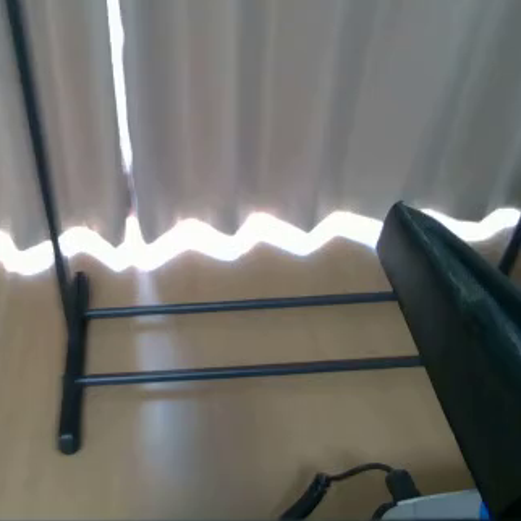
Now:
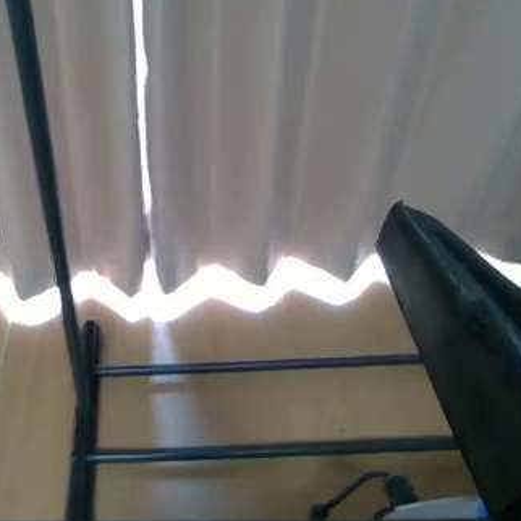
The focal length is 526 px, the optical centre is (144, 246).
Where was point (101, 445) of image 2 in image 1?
[89, 372]
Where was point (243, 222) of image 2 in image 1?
[215, 179]
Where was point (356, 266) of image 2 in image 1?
[318, 220]
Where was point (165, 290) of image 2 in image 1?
[147, 240]
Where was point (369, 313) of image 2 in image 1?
[331, 260]
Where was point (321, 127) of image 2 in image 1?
[278, 88]
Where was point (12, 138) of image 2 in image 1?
[5, 105]
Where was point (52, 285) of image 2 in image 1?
[45, 239]
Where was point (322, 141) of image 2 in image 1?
[280, 102]
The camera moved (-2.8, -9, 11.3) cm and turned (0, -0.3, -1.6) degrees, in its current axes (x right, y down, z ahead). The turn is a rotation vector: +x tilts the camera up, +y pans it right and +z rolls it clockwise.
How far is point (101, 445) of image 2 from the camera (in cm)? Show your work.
In image 1: (89, 372)
Lens distortion: small
With the camera's turn undone = (89, 372) rotated by (0, 0.3, 1.6) degrees = (88, 370)
Parallax in y = 370 - 445 = -75 px
Pixels from centre = 370 - 246 = 124 px
Depth = (focal length * move down - pixels from centre * move ahead) / parallax = (526 * (-9) - 124 * 11.3) / (-75) = (-4734 - 1401.2) / (-75) = -6135.2 / (-75) = 81.8 cm
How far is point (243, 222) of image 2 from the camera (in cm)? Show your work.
In image 1: (215, 179)
Lens distortion: small
With the camera's turn undone = (215, 179) rotated by (0, 0.3, 1.6) degrees = (220, 181)
Parallax in y = 181 - 222 = -41 px
Pixels from centre = 181 - 246 = -65 px
Depth = (focal length * move down - pixels from centre * move ahead) / parallax = (526 * (-9) - (-65) * 11.3) / (-41) = (-4734 - (-734.5)) / (-41) = -3999.5 / (-41) = 97.5 cm
